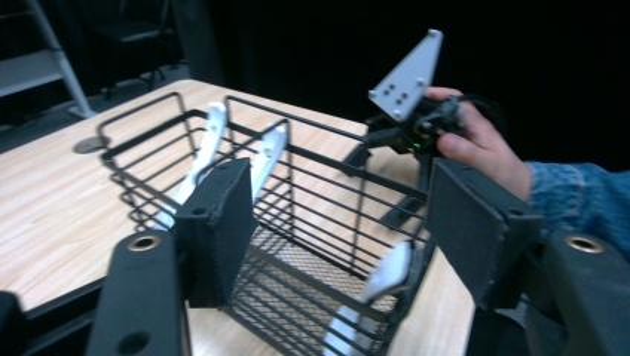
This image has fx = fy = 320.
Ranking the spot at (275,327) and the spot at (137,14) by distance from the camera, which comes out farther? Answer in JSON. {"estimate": "spot at (137,14)"}
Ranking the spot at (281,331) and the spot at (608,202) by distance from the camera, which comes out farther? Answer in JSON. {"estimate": "spot at (608,202)"}
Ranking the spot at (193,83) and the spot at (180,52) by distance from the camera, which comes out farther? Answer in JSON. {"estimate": "spot at (180,52)"}
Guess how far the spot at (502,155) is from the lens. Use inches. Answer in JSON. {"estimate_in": 11.7}
